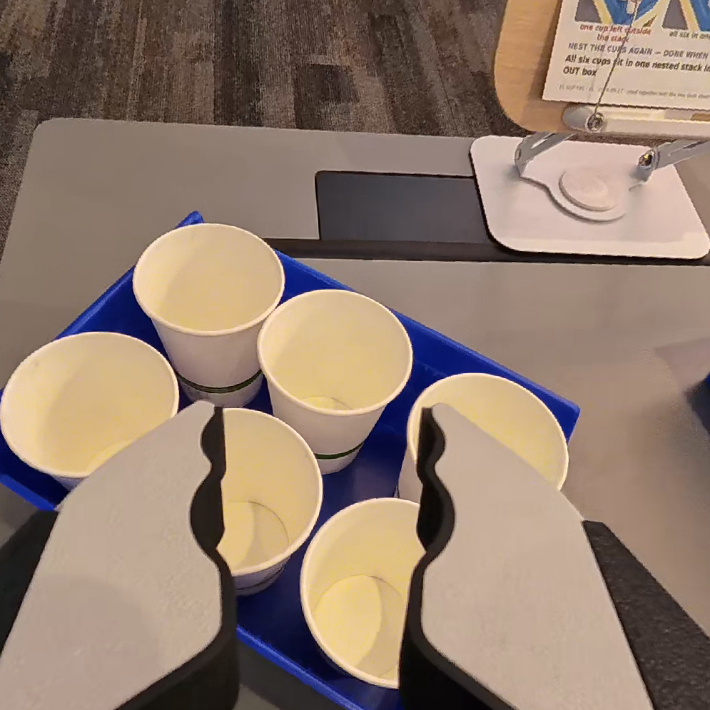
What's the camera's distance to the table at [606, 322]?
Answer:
536 mm
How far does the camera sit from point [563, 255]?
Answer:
583 mm
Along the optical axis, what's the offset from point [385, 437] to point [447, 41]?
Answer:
1844 mm
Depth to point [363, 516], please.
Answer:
291 mm
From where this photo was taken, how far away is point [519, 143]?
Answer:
621 mm
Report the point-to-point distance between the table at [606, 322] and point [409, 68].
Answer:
1845 mm
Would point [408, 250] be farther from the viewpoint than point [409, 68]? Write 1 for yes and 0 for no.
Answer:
0
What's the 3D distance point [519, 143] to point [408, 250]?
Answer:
172 mm
